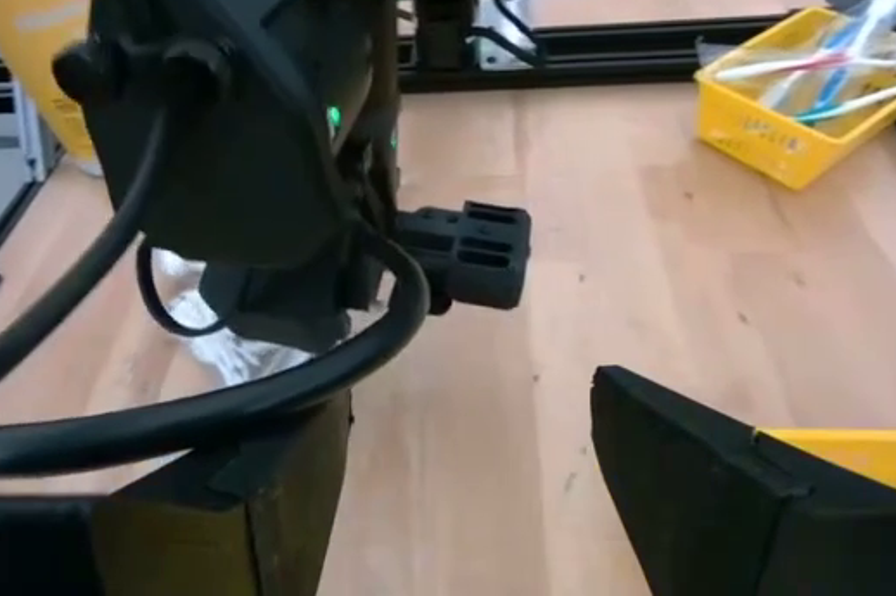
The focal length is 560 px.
<question>Check: the toothbrush bin at <793, 149> lies to the left of the end effector?
(1) No (2) Yes</question>
<answer>(1) No</answer>
<question>Need the vertical delta between the gripper's pointing axis and the toothbrush bin at <793, 149> in tool coordinates.</question>
<answer>0.010 m up</answer>
<question>How far must I push the gripper forward so the fingertips line up with the toothbrush bin at <793, 149>?
(1) 0.165 m (2) 0.301 m</question>
<answer>(2) 0.301 m</answer>
